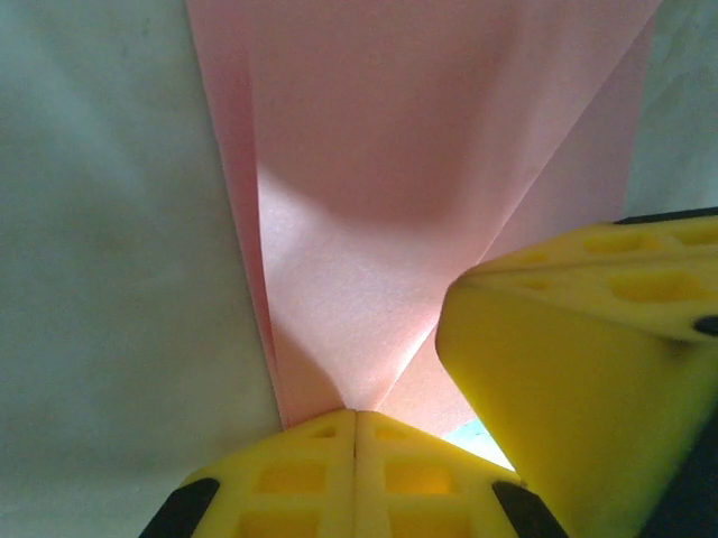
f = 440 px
[request] If you measured straight from point column 281, row 362 to the paper @ column 370, row 224 with a ruler, what would you get (cm)?
[reply] 2.9cm
[request] The paper @ column 370, row 224 — depth (cm)?
[reply] 7.6cm
[request] How far off is point column 281, row 362 from whoever took this picture (cm)?
[reply] 7.8cm
[request] What distance is there between point column 443, row 471 and point column 576, row 27 (cm)?
[reply] 8.5cm
